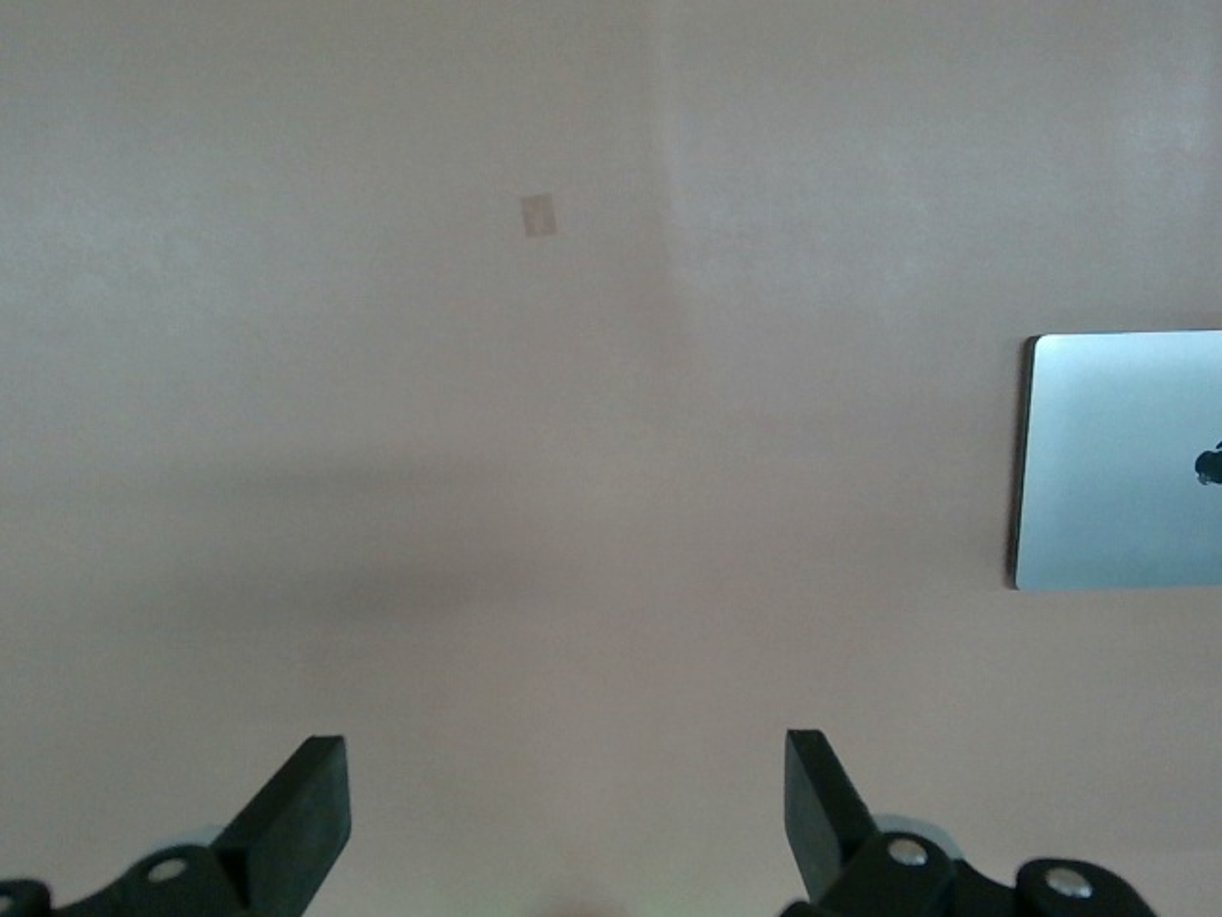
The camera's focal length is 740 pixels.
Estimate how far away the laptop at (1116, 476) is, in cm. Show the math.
Actual size ≈ 20.9 cm
Edges: (1116, 333), (1116, 587)
Size in pixels = 587 − 333 = 254 px
Depth = focal length × actual size / size in pixels = 740 × 20.9 / 254 = 60.9 cm
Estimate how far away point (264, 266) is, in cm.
55.7
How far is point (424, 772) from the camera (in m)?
0.64
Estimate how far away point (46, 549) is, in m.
0.60
